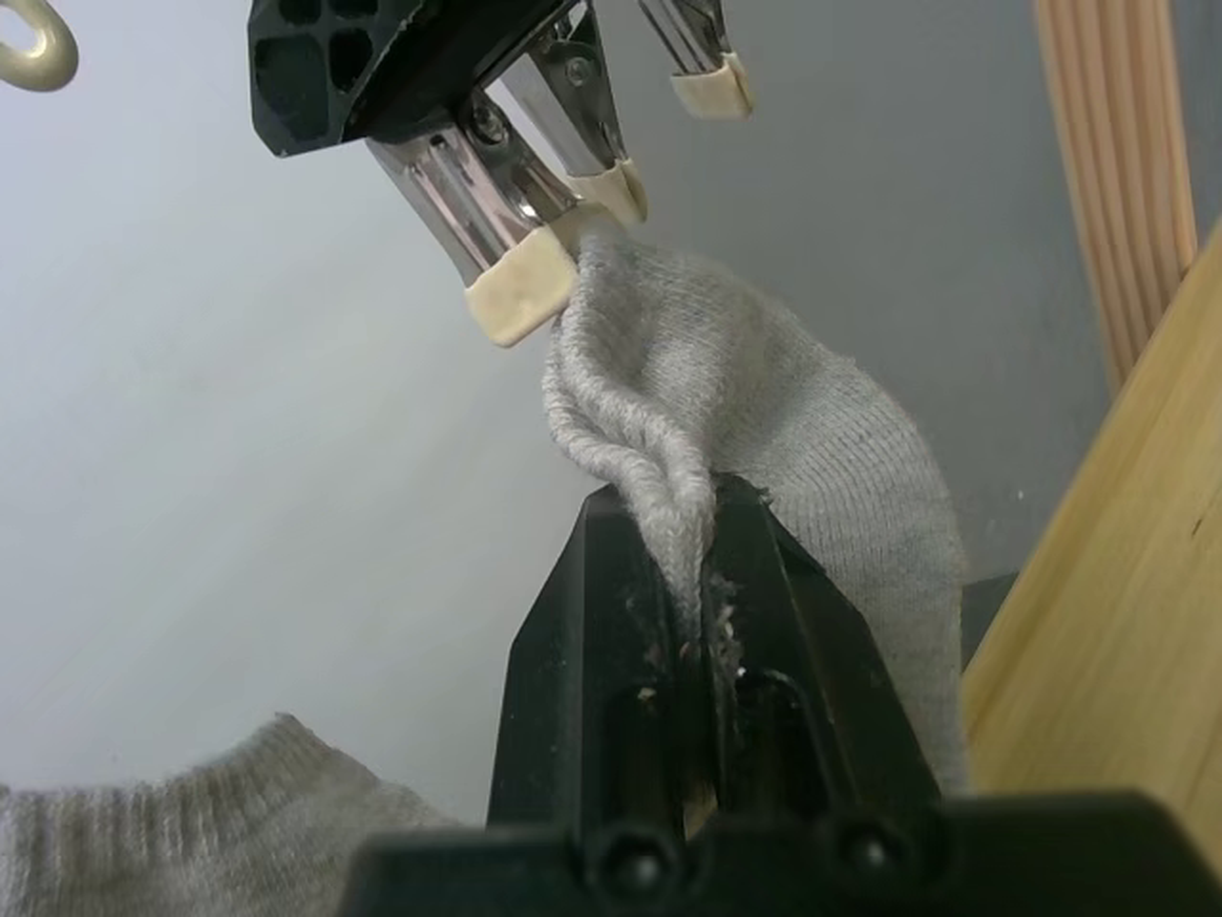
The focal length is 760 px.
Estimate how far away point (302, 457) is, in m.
0.806
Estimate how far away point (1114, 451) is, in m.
0.280
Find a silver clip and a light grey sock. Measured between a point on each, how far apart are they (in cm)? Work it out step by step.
Silver clip: at (472, 180), depth ≈ 10.9 cm
Light grey sock: at (680, 377), depth ≈ 10.6 cm
Offset in the image plane ≈ 4.1 cm
Depth offset = 10.9 − 10.6 = 0.3 cm
Distance = √(offset in the image plane² + depth offset²) = √(4.1² + 0.3²) = 4.1 cm
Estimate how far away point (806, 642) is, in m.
0.066
